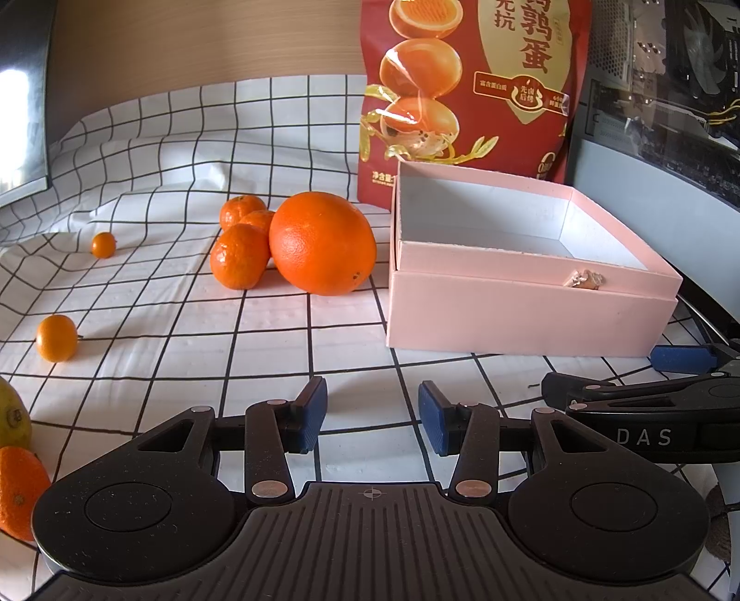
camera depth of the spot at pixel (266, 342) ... 20 cm
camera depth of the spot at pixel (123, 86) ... 31 cm
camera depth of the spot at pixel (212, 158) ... 34 cm
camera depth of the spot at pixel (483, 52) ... 27 cm
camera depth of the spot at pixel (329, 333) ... 21 cm
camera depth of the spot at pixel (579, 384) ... 14 cm
